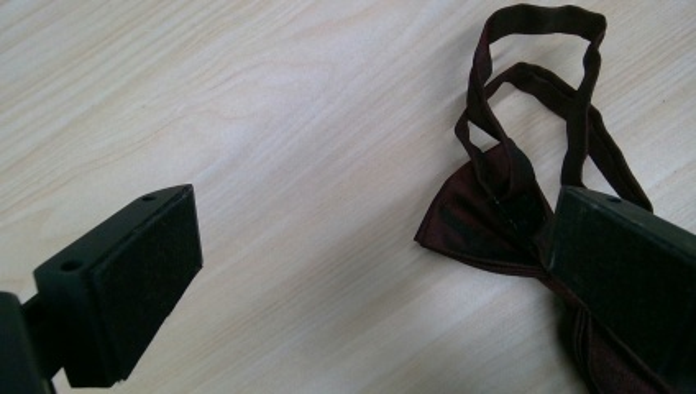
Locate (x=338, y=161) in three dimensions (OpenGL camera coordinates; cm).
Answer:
(-0.4, 1.6, -16.3)

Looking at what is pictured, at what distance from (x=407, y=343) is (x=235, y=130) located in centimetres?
12.4

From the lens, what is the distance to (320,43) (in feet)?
0.555

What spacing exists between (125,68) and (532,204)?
19.7cm

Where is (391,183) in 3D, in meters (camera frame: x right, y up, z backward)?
(0.019, 0.006, -0.161)

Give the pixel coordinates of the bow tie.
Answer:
[485,217]

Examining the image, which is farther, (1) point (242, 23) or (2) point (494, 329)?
(1) point (242, 23)

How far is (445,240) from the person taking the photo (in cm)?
14.9

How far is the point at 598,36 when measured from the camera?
6.14 inches

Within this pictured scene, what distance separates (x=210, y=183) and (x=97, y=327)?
0.371 ft

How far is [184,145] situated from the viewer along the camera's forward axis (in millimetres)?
169

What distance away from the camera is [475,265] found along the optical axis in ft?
0.485

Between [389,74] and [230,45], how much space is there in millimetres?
79

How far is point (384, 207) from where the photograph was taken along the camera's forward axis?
6.29 inches

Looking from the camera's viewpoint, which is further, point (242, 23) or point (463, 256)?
point (242, 23)

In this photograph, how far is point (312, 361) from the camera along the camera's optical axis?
6.11 inches

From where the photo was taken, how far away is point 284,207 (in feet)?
0.534

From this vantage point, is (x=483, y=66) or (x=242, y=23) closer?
(x=483, y=66)
